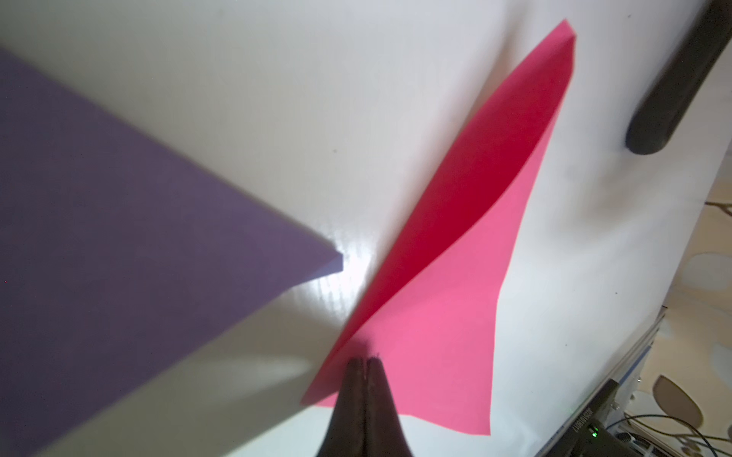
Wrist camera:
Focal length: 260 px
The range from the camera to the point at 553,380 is 9in.
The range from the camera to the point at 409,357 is 4in.
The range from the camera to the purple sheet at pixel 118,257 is 2in.
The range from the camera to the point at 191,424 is 3in.
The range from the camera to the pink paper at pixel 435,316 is 4in.
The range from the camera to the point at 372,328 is 4in.
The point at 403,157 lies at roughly 3in from the camera.
